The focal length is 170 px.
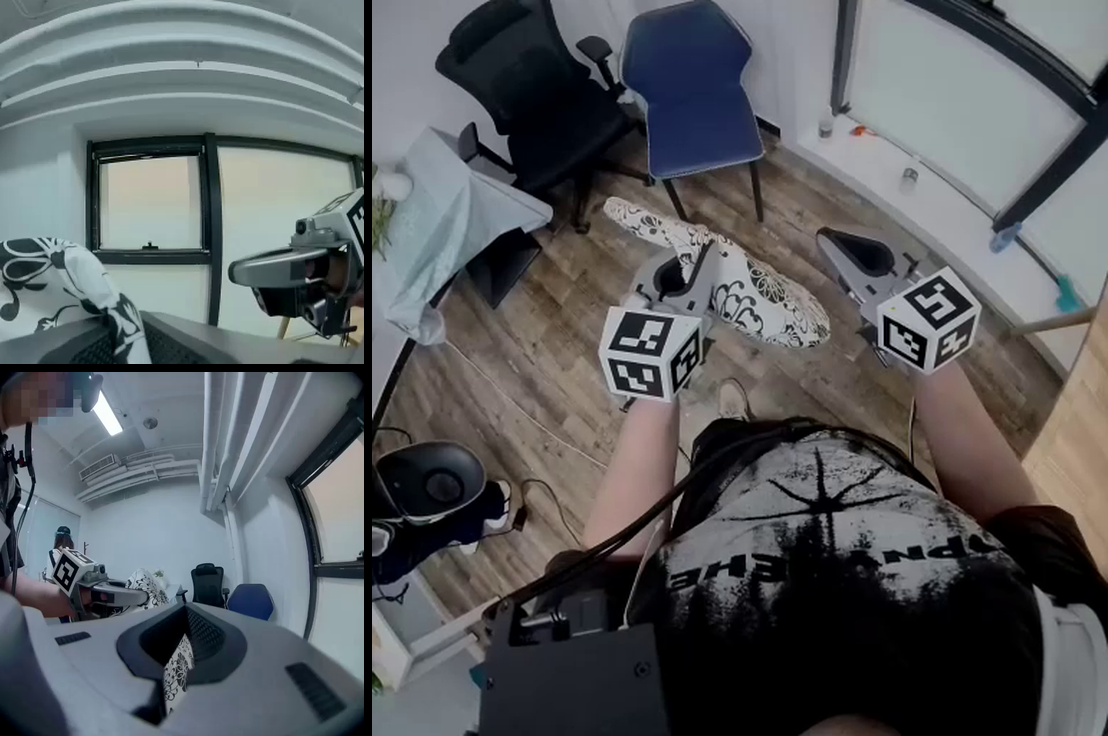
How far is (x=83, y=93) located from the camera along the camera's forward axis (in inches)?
42.10

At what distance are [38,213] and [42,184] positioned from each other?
0.196m

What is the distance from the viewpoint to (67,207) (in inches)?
34.52

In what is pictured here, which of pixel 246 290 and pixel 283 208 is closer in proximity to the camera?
pixel 246 290

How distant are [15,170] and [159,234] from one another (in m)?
1.186

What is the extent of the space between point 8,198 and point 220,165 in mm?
1590

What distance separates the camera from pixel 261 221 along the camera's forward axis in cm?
135.0

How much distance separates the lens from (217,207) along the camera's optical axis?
124.7 cm

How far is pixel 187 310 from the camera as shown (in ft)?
3.636

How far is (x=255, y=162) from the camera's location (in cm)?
146.8

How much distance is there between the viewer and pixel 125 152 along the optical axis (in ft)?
4.202

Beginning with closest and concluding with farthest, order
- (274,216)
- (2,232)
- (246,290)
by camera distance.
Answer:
(2,232) → (246,290) → (274,216)

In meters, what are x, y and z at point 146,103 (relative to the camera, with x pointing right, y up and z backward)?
(-0.210, 0.519, -1.125)

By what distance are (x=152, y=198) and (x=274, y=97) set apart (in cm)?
118.9

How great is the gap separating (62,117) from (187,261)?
53.51 inches

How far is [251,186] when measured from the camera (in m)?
1.407

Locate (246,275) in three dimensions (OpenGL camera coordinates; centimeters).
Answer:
(7.5, -9.6, -17.5)

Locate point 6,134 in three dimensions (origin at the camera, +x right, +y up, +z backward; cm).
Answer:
(-132.0, 47.5, -95.7)

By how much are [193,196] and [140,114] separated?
2.284ft

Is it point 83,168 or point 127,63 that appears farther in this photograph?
point 83,168

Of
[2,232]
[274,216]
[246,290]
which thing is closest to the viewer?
[2,232]

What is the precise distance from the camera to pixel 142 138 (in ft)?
4.418

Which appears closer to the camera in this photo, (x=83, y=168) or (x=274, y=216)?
(x=83, y=168)
